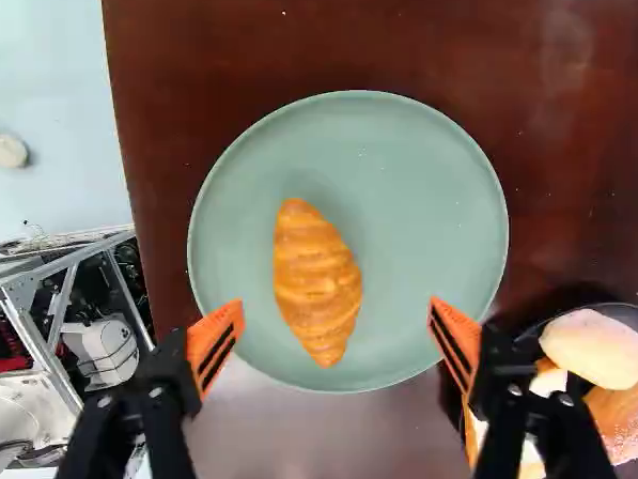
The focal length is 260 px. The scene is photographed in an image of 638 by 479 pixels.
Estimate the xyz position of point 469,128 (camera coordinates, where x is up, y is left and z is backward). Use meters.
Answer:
(0.084, -0.114, -0.188)

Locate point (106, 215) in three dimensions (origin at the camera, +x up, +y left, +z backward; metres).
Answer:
(0.081, 0.730, -0.913)

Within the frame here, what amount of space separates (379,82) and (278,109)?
0.07m

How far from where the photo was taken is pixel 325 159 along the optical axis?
7.12 inches

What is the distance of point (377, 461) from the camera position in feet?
0.96

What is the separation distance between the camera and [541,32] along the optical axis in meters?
0.17

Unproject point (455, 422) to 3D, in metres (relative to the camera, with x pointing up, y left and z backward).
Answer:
(-0.218, -0.163, -0.278)

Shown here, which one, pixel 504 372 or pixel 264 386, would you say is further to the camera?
pixel 264 386

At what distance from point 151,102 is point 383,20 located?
0.16 m

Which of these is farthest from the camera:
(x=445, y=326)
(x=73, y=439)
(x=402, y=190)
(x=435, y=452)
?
(x=435, y=452)

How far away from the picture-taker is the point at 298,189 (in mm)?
187

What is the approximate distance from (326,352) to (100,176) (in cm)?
103.3

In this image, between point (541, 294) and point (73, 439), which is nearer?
point (73, 439)

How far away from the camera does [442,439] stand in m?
0.29

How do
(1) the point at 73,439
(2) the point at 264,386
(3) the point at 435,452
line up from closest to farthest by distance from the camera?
(1) the point at 73,439, (2) the point at 264,386, (3) the point at 435,452

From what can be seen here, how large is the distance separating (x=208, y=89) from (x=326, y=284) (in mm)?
153

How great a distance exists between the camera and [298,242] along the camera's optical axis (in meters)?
0.17

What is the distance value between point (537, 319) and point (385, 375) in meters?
0.17

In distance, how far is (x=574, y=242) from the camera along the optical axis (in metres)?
0.22

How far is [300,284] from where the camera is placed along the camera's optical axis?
175 millimetres

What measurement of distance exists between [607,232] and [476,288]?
0.15 m

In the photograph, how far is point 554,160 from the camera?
0.647ft
